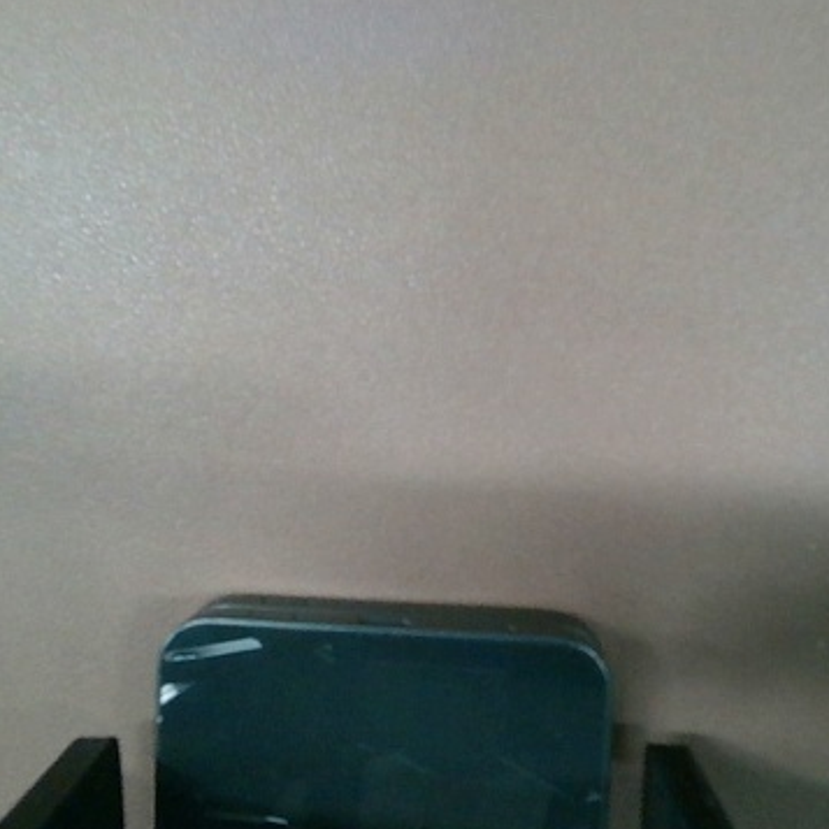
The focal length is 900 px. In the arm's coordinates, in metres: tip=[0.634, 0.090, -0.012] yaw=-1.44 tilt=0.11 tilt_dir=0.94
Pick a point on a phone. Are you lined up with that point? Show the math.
Phone: pixel (379, 795)
Where the gripper would land: (390, 767)
Offset right in the image ≈ 0.002 m
Offset up in the image ≈ 0.006 m (measured parallel to the ground, though from here the point appears below the landing spot)
Image right, in the arm's axes = (cos(yaw), sin(yaw)) = (cos(-1.44), sin(-1.44)) = (0.130, -0.991)
Image up, in the arm's axes = (-sin(yaw), cos(yaw)) = (0.991, 0.130)
Move = offset right * image right + offset up * image up = 0.002 * (0.130, -0.991) + 0.006 * (0.991, 0.130) = (0.006, -0.001) m
Target = tip + move = (0.634, 0.090) + (0.006, -0.001) = (0.640, 0.089) m
Distance to move = sqrt(0.006^2 + (-0.001)^2) = 0.006 m
Lined up (within 0.02 m)? 0.006 < 0.02, so yes
